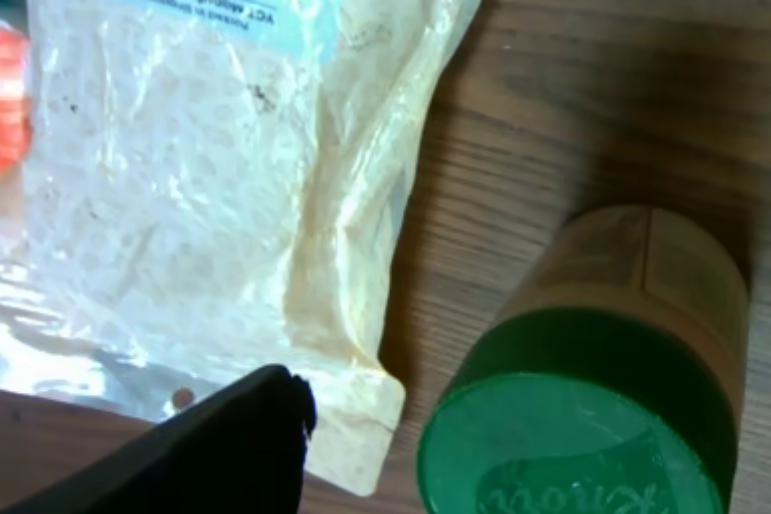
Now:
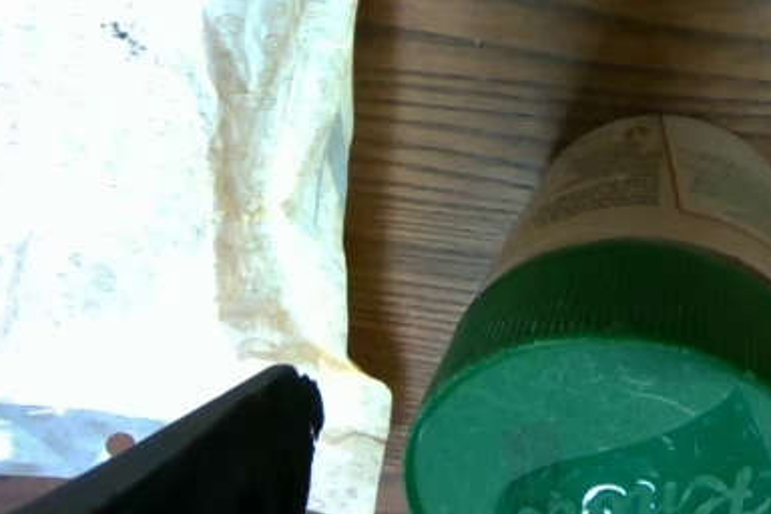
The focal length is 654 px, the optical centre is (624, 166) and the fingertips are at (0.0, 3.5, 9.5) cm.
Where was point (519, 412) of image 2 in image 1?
[501, 421]
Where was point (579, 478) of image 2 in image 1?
[537, 474]
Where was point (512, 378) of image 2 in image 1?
[501, 396]
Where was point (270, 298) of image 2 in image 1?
[323, 300]
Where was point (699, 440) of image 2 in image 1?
[622, 459]
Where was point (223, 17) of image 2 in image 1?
[334, 91]
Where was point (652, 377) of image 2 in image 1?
[595, 410]
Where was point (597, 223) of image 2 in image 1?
[581, 293]
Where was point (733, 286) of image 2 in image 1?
[667, 354]
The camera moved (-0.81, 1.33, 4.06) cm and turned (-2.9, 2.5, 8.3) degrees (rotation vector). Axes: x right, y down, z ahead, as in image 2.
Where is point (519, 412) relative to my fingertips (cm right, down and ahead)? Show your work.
In image 1: (501, 421)
Lens distortion: small, but the point shifts too little to triangulate reliably
Estimated depth ≈ 8.6 cm
Right of the camera = (x − centre x) × depth ÷ focal length = (519 − 624) × 8.6 ÷ 654 = -1.4 cm
Down from the camera = (y − centre y) × depth ÷ focal length = (412 − 166) × 8.6 ÷ 654 = 3.2 cm
Offset = (right, down, depth) − fingertips = (-1.4, 3.2, 8.6) − (0.0, 3.5, 9.5) = (-1.4, -0.3, -0.9) cm
If I closed now, would that point be between the fingertips? yes
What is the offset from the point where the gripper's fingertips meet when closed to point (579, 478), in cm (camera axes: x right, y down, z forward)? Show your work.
In image 1: (537, 474)
Lens distortion: small
With the camera's turn undone = (537, 474) rotated by (2.9, -2.5, -8.3) degrees = (553, 447)
Shift in y = 447 − 478 = -31 px
Pixels from centre = 447 − 166 = 281 px
Depth = (focal length × move down − pixels from centre × move ahead) ÷ shift = (654 × 1.33 − 281 × 4.06) ÷ (-31) = (869.82 − 1140.86) ÷ (-31) = -271.04 ÷ (-31) = 8.7 cm
Right of the camera = (x − centre x) × depth ÷ focal length = (579 − 624) × 8.7 ÷ 654 = -0.6 cm
Down from the camera = (y − centre y) × depth ÷ focal length = (478 − 166) × 8.7 ÷ 654 = 4.2 cm
Offset = (right, down, depth) − fingertips = (-0.6, 4.2, 8.7) − (0.0, 3.5, 9.5) = (-0.6, 0.7, -0.8) cm
If I closed now, would that point be between the fingertips? yes
